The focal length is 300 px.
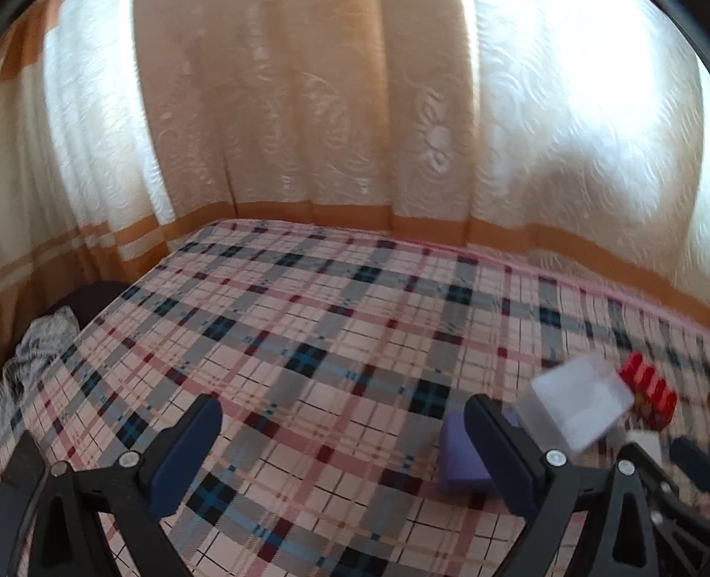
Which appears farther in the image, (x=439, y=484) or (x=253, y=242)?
(x=253, y=242)

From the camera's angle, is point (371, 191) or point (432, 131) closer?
point (432, 131)

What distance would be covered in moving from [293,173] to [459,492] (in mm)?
341

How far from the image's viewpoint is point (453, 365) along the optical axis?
0.177 meters

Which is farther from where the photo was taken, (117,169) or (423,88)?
(117,169)

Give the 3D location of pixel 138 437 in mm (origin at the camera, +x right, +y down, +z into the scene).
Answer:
(-140, 93, 132)

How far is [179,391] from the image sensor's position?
0.164 m

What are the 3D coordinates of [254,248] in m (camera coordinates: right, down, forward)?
(-0.113, -0.047, 0.319)

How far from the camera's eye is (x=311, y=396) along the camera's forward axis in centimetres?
16.4

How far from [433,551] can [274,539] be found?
74 millimetres

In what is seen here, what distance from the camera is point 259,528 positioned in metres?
0.099

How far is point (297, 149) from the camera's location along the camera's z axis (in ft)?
0.988

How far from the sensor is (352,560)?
0.087 m

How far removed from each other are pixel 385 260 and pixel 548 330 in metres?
0.163

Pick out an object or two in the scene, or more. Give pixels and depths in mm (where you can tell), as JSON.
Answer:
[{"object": "dark phone", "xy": [13, 493]}, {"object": "purple block", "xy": [461, 455], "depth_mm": 109}]

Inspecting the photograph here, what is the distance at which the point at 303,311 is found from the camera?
0.226 meters

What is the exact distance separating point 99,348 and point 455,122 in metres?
0.389

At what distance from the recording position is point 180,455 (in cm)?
6.4
